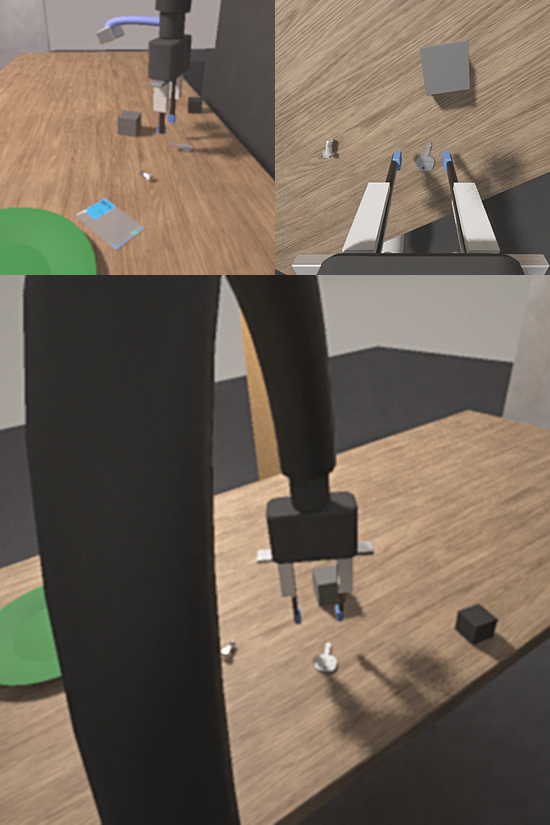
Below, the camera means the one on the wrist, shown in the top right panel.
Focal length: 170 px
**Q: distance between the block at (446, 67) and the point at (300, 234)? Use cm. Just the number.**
39.2

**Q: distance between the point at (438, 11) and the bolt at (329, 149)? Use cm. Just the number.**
20.9

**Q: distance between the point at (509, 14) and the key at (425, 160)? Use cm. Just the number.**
19.7

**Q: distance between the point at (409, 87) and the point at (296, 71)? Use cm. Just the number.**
12.7

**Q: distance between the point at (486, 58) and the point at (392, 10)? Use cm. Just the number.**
11.1

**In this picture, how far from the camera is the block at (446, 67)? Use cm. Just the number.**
14.3

